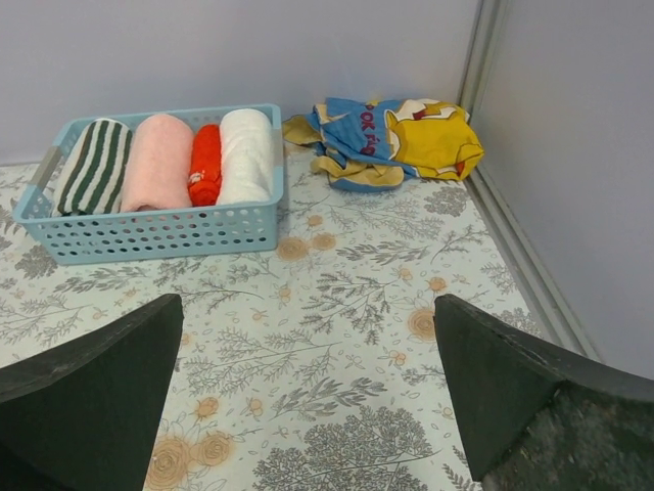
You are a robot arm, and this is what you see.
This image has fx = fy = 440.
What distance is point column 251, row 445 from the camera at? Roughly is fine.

38cm

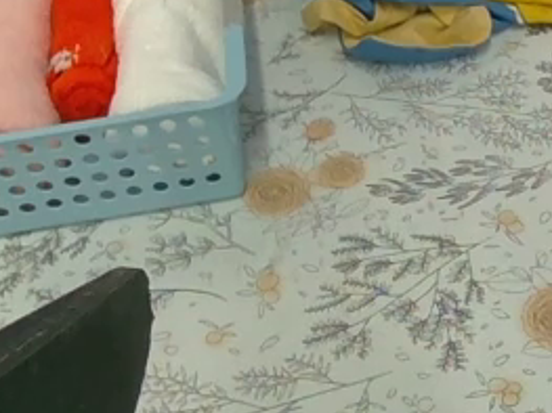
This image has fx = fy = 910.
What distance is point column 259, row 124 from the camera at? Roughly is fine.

58cm

